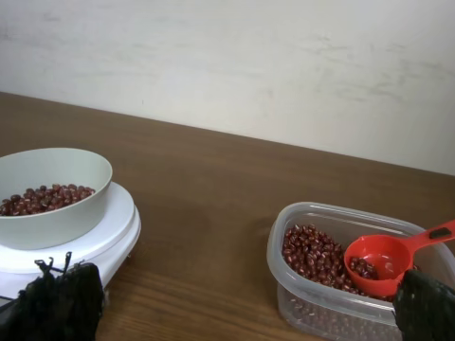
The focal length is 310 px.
**Question:** the 3d offset from hand to the container at (335, 314) in hand frame
**Answer:** 63 millimetres right, 131 millimetres down and 100 millimetres forward

**Question:** How far do I need to slide sideways to line up with the bowl at (27, 170)?
**Answer:** 237 millimetres left

**Question:** Are my fingertips within 110 millimetres of the red scoop? Write 1 for yes and 0 for no.
**Answer:** 0

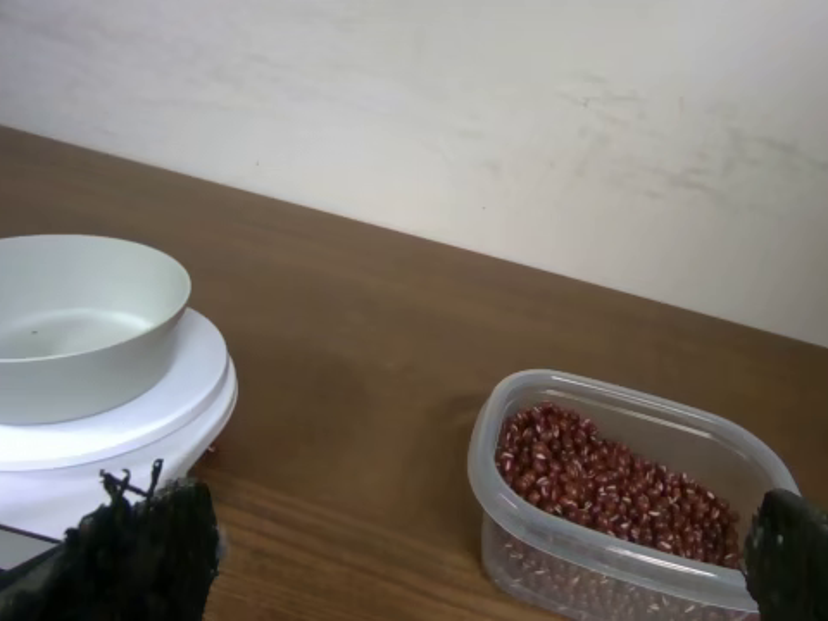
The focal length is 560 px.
**Question:** the 3d offset from hand to the container at (585, 575) in hand frame
**Answer:** 41 millimetres right, 135 millimetres down and 101 millimetres forward

**Question:** How far do I need to slide sideways to line up with the bowl at (64, 302)?
**Answer:** 244 millimetres left

